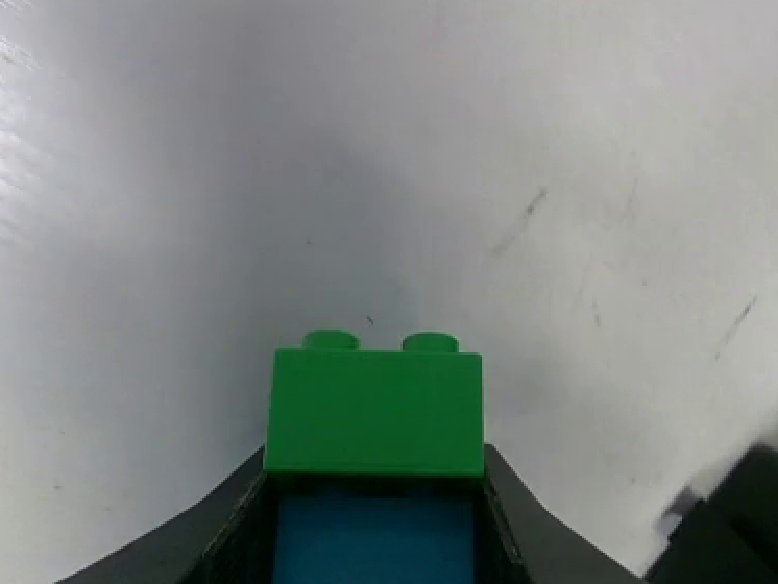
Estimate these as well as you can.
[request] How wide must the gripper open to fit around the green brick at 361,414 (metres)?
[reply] The green brick at 361,414: about 0.018 m.
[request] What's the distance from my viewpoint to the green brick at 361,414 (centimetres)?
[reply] Somewhere near 11.7 cm.
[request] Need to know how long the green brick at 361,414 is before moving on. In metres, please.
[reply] Around 0.030 m long.
